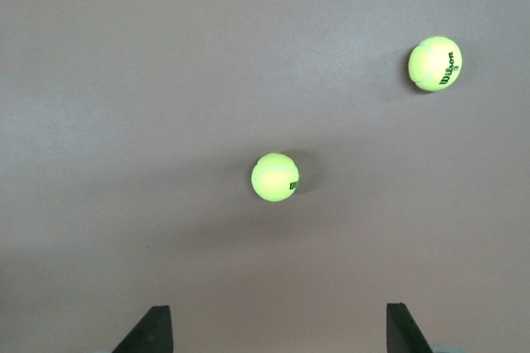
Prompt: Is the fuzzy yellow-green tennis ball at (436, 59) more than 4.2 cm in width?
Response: Yes

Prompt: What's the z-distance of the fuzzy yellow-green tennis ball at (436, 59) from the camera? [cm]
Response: About 46.5 cm

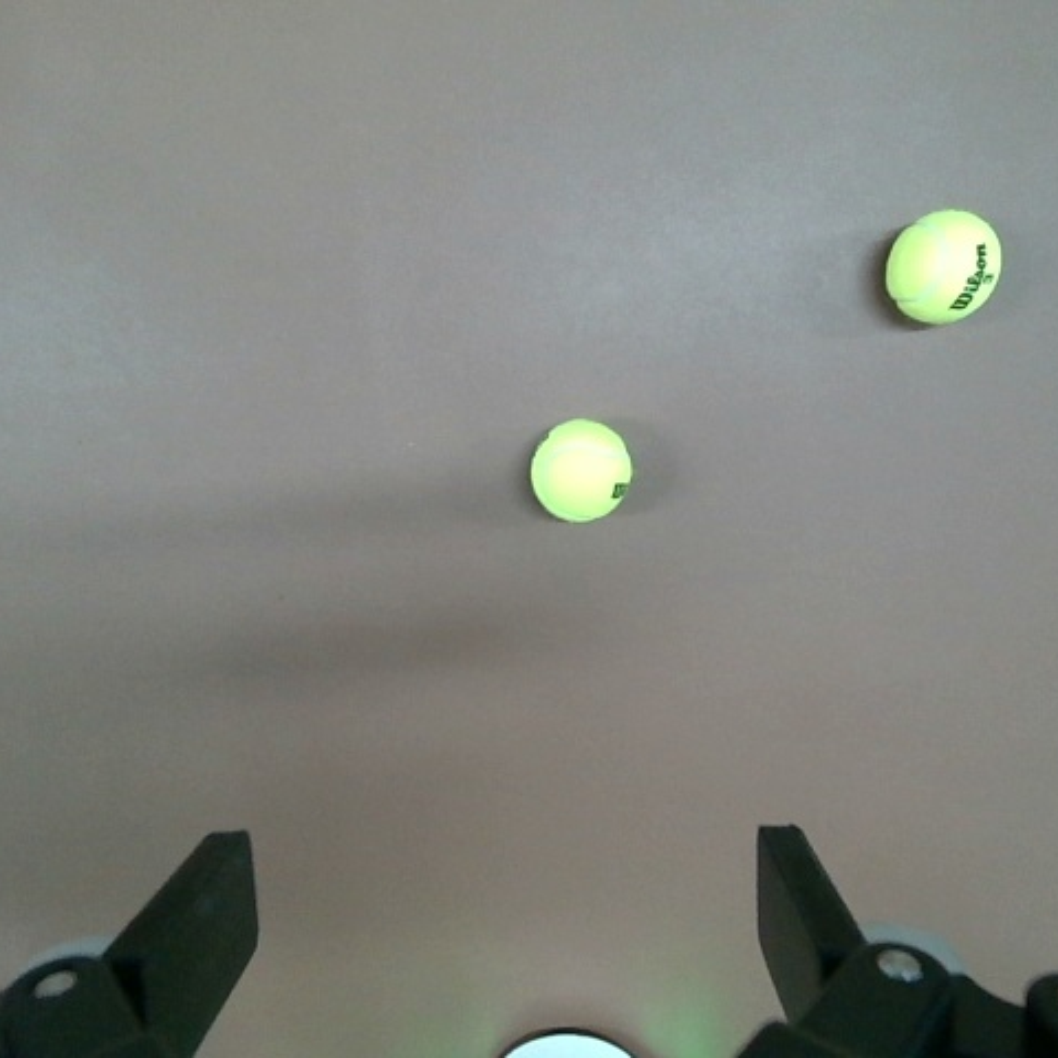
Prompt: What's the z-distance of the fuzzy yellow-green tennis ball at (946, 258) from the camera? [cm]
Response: About 52.3 cm

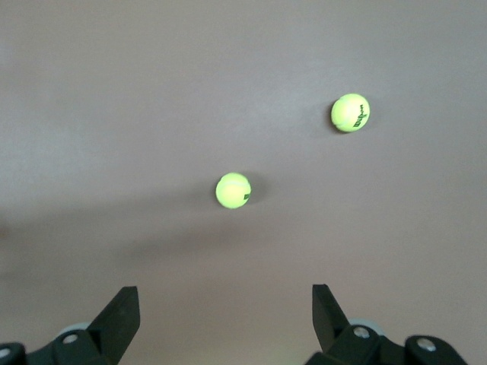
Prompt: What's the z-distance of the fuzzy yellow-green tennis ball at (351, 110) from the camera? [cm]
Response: About 53.2 cm

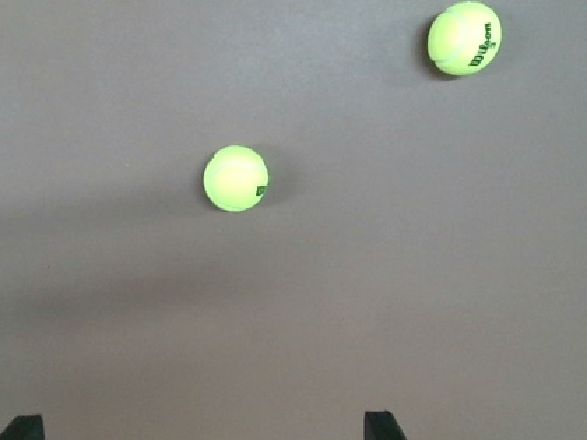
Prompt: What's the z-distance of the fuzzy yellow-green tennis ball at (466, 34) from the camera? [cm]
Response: About 51.3 cm

